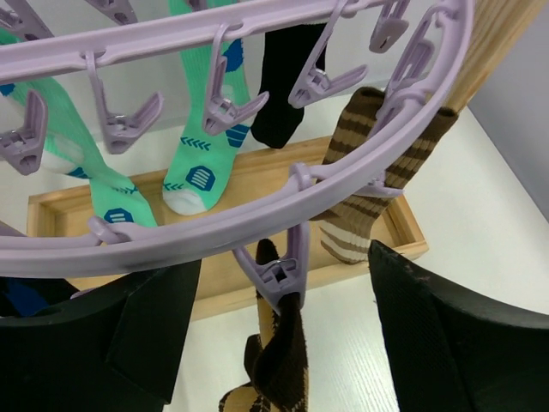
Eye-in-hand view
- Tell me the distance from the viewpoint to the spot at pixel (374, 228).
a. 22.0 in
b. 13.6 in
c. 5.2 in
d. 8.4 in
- a. 22.0 in
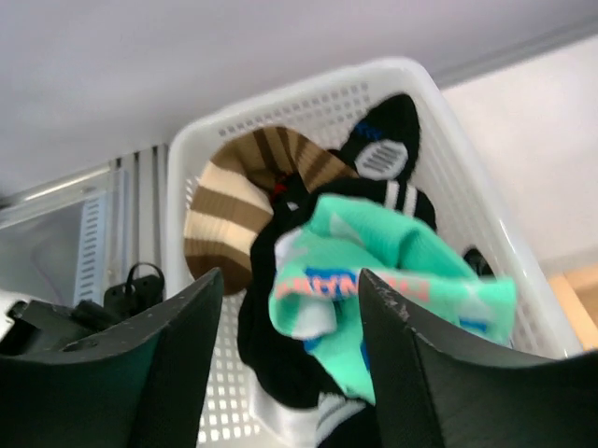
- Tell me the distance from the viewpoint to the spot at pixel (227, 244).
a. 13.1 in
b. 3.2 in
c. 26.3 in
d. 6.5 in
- a. 13.1 in
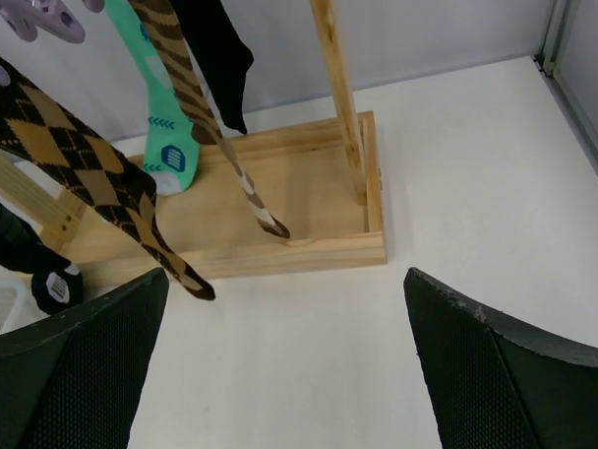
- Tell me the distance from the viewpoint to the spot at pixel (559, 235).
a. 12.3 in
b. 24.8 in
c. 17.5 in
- c. 17.5 in
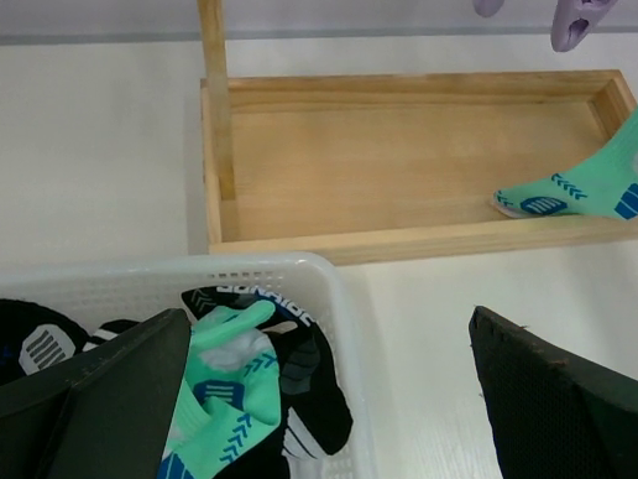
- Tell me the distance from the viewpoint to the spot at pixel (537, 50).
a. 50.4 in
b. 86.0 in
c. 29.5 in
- c. 29.5 in
